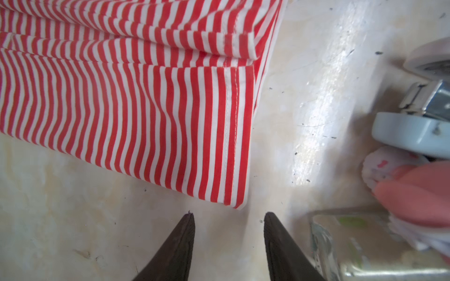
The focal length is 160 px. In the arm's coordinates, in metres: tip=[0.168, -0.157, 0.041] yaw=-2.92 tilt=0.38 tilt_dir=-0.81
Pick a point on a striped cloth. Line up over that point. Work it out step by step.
Striped cloth: at (130, 81)
Going straight down, the gripper lands at: (232, 199)
Offset right in the picture ≈ -0.082 m
Offset up in the picture ≈ 0.085 m
Picture right, in the arm's axes = (cos(yaw), sin(yaw)) = (cos(-2.92), sin(-2.92)) = (-0.976, -0.220)
Picture up, in the arm's axes = (-sin(yaw), cos(yaw)) = (0.220, -0.976)
Move = offset right · picture right + offset up · picture up = -0.082 · (-0.976, -0.220) + 0.085 · (0.220, -0.976) = (0.099, -0.065) m
Goal = tip + move = (0.168, -0.157) + (0.099, -0.065) = (0.267, -0.222) m
Distance to move = √(0.099² + (-0.065)²) = 0.118 m
Lined up before the move (within 0.02 m)? 0.118 ≥ 0.02, so no
